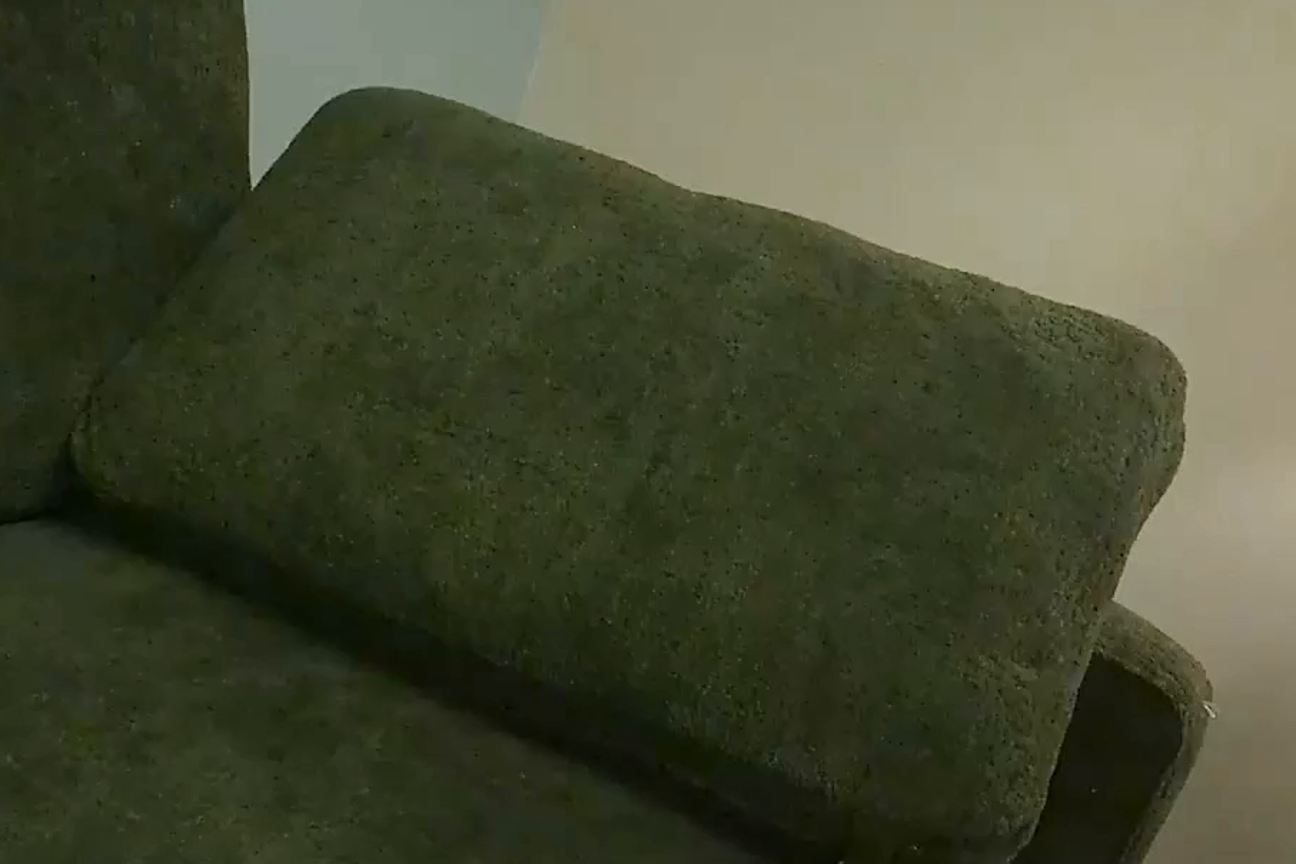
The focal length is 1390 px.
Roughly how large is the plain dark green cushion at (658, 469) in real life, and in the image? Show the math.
Actual size ≈ 46.3 cm
Opposite edges: (183, 284), (1093, 639)
Size in pixels = √((1093 − 183)² + (639 − 284)²) = 977 px
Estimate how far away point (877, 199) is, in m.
1.577
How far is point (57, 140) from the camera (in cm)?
65.3
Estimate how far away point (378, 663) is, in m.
0.631
